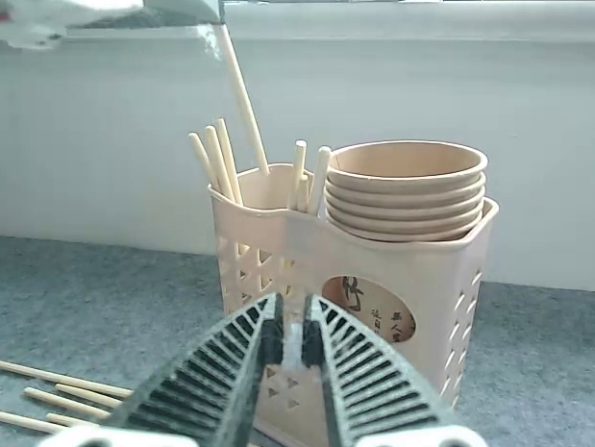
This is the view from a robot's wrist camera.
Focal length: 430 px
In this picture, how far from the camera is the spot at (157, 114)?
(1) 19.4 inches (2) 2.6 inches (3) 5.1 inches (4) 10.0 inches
1
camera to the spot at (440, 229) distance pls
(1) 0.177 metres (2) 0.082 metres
1
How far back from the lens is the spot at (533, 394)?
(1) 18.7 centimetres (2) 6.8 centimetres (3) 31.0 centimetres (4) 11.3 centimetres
3
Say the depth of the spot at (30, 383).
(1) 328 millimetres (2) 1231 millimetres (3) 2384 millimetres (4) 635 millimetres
1
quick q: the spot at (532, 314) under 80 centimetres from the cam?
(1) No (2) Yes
2
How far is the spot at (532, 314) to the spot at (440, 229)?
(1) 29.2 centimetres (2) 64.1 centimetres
1
